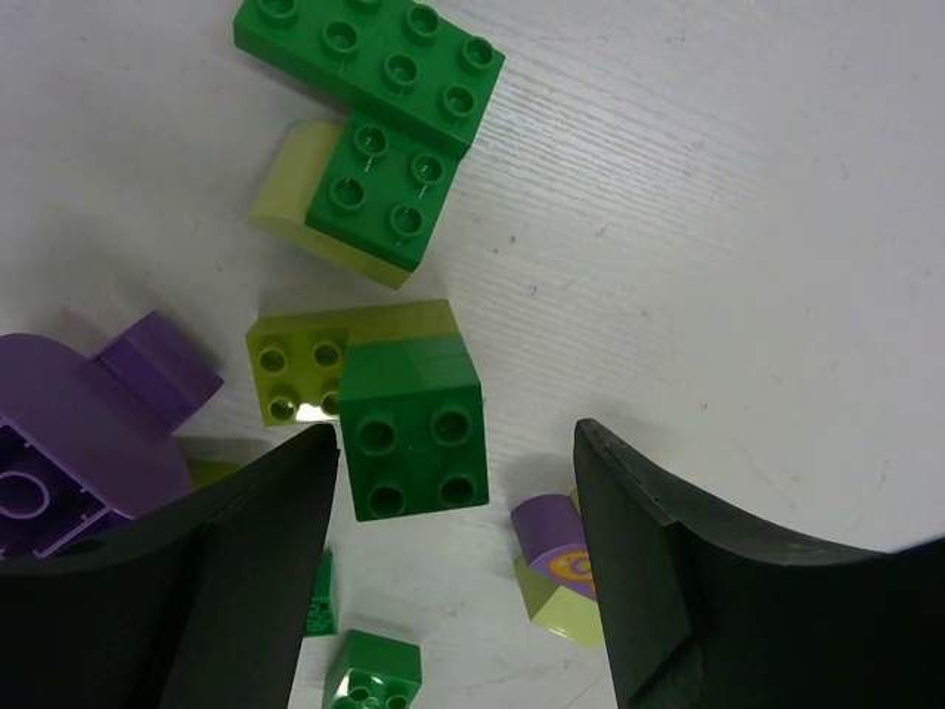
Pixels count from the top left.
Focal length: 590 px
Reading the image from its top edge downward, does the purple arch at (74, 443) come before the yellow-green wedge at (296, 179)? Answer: No.
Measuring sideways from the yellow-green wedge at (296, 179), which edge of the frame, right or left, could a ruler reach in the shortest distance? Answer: Left.
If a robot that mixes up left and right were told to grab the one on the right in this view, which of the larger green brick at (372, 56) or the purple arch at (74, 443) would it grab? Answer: The purple arch.
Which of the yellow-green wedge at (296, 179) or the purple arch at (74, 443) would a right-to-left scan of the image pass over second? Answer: The purple arch.
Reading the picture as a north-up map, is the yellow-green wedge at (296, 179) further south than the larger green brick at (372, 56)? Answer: Yes.
